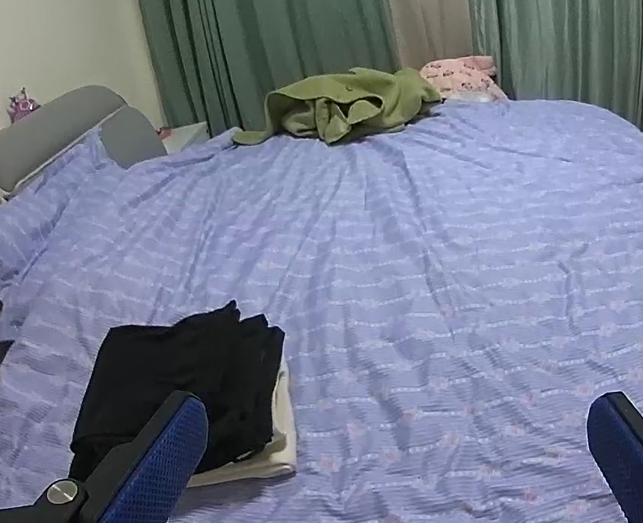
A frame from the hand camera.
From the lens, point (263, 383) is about 23.9 in away.
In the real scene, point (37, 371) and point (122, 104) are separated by 53.3 in, point to point.
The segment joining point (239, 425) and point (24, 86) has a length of 65.7 in.
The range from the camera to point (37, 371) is 29.8 in.
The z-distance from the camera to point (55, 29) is 63.0 in.
